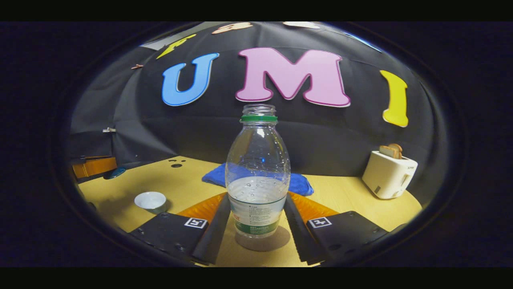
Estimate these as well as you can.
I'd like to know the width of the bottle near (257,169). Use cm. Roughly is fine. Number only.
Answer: 6
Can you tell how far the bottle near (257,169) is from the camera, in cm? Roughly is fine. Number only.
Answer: 11
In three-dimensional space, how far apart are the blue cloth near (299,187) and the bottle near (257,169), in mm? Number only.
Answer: 297
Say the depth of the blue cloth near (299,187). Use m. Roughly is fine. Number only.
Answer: 0.36
